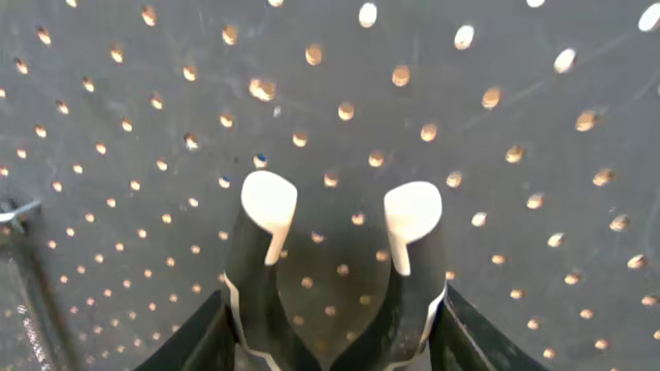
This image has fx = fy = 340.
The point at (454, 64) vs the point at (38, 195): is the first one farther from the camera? No
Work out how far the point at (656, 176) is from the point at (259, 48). 12.7 cm
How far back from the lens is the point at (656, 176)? 9.9 cm
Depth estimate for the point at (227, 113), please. 11.9 cm
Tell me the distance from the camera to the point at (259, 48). 10.6 cm
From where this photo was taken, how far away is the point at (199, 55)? 11.1 cm
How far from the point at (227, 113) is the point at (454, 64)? 7.6 cm
